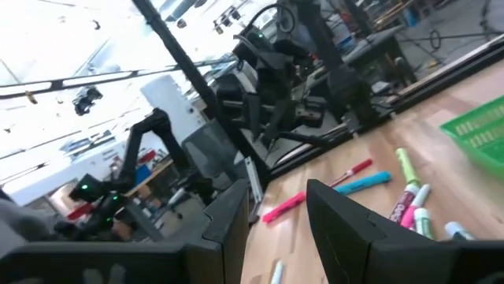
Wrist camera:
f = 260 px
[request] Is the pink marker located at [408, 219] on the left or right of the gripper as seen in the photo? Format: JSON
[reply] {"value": "right"}
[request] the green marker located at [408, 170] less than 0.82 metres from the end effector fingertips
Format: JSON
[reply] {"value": true}
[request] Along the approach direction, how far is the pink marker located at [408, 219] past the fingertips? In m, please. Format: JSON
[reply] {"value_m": 0.180}
